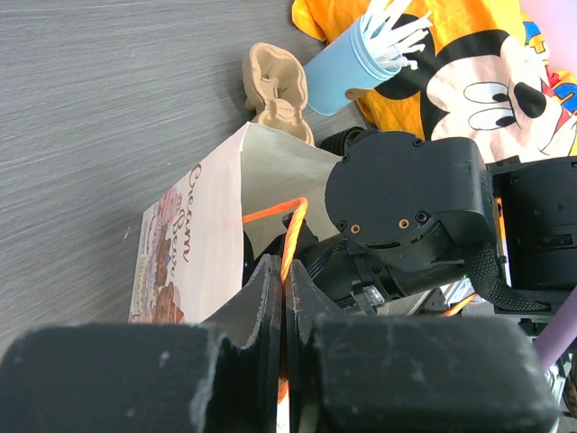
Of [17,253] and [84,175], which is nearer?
[17,253]

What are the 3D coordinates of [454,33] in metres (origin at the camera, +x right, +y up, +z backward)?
(0.286, 0.318, -0.605)

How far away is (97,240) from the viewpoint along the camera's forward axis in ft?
1.319

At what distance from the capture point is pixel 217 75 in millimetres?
554

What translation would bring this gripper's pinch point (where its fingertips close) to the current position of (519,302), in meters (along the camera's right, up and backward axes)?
(0.119, -0.024, -0.026)

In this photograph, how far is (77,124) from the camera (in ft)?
1.365

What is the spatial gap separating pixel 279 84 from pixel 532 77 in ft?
1.367

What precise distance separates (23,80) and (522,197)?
0.490 metres

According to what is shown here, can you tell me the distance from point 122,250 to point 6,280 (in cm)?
11.0

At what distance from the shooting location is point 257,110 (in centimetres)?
53.6

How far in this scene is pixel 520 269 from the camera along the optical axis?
18.0cm

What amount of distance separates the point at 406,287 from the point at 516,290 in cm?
5.9

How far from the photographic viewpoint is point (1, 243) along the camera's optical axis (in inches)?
13.76

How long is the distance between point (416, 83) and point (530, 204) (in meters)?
0.534

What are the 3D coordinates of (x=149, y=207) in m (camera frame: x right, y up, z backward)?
(-0.176, 0.014, -0.444)

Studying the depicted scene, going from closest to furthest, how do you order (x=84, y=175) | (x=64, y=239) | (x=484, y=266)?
(x=484, y=266)
(x=64, y=239)
(x=84, y=175)

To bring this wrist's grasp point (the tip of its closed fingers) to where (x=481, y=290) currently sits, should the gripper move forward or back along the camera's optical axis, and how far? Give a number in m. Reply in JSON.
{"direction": "forward", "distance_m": 0.027}

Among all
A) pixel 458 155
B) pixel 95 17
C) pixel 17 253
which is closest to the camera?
pixel 458 155

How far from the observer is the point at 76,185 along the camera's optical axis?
0.401m

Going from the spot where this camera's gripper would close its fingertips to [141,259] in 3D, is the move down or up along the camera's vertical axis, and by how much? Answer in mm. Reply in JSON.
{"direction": "down", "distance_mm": 27}

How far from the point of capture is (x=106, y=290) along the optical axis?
15.62 inches

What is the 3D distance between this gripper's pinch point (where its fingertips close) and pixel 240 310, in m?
0.064

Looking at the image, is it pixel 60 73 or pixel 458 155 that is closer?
pixel 458 155

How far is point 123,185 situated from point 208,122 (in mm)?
162

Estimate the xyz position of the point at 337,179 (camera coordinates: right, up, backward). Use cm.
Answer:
(2.3, 1.9, -17.1)

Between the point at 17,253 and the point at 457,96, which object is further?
the point at 457,96

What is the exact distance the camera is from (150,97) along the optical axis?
47.8 cm
